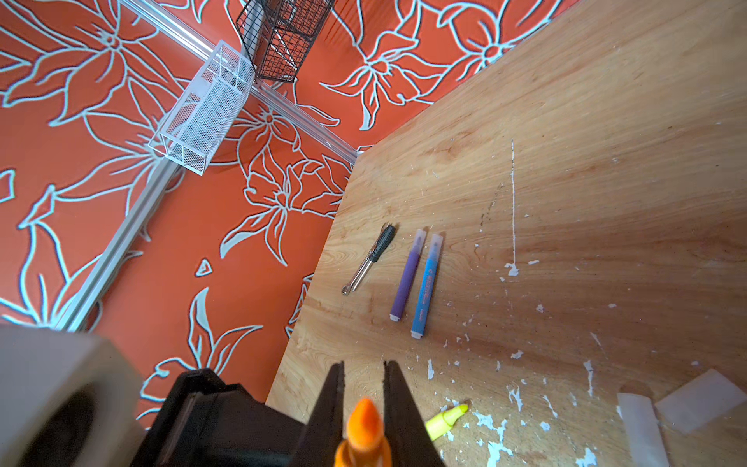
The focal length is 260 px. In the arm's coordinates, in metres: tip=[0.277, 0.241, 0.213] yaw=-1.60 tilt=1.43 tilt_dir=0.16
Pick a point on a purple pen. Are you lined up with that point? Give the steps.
Purple pen: pixel (405, 284)
Going straight down, the gripper lands at: (361, 375)
Gap right in the picture ≈ -0.134 m, after correcting for the viewing angle (in raw pixels, the point is right of the landing spot)
Gap up in the picture ≈ 0.204 m
Picture right, in the arm's axes = (cos(yaw), sin(yaw)) = (cos(-1.60), sin(-1.60)) = (-0.029, -1.000)
Picture up, in the arm's axes = (-sin(yaw), cos(yaw)) = (1.000, -0.029)
Move = gap right × picture right + gap up × picture up = -0.134 × (-0.029, -1.000) + 0.204 × (1.000, -0.029) = (0.208, 0.128) m
Target = tip + move = (0.277, 0.241) + (0.208, 0.128) = (0.485, 0.369) m
Distance to move = √(0.208² + 0.128²) = 0.244 m
Lined up (within 0.02 m)? 0.244 ≥ 0.02, so no
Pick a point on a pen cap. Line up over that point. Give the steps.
Pen cap: pixel (437, 239)
Going straight down, the gripper lands at: (361, 375)
Gap right in the picture ≈ -0.062 m, after correcting for the viewing angle (in raw pixels, the point is right of the landing spot)
Gap up in the picture ≈ 0.234 m
Picture right, in the arm's axes = (cos(yaw), sin(yaw)) = (cos(-1.60), sin(-1.60)) = (-0.029, -1.000)
Picture up, in the arm's axes = (-sin(yaw), cos(yaw)) = (1.000, -0.029)
Move = gap right × picture right + gap up × picture up = -0.062 × (-0.029, -1.000) + 0.234 × (1.000, -0.029) = (0.236, 0.055) m
Target = tip + move = (0.277, 0.241) + (0.236, 0.055) = (0.513, 0.296) m
Distance to move = √(0.236² + 0.055²) = 0.242 m
Lined up before the move (within 0.02 m)? 0.242 ≥ 0.02, so no
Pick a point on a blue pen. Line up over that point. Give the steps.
Blue pen: pixel (432, 265)
Going straight down, the gripper lands at: (361, 375)
Gap right in the picture ≈ -0.081 m, after correcting for the viewing angle (in raw pixels, the point is right of the landing spot)
Gap up in the picture ≈ 0.202 m
Picture right, in the arm's axes = (cos(yaw), sin(yaw)) = (cos(-1.60), sin(-1.60)) = (-0.029, -1.000)
Picture up, in the arm's axes = (-sin(yaw), cos(yaw)) = (1.000, -0.029)
Move = gap right × picture right + gap up × picture up = -0.081 × (-0.029, -1.000) + 0.202 × (1.000, -0.029) = (0.204, 0.075) m
Target = tip + move = (0.277, 0.241) + (0.204, 0.075) = (0.481, 0.316) m
Distance to move = √(0.204² + 0.075²) = 0.217 m
Lined up before the move (within 0.02 m)? 0.217 ≥ 0.02, so no
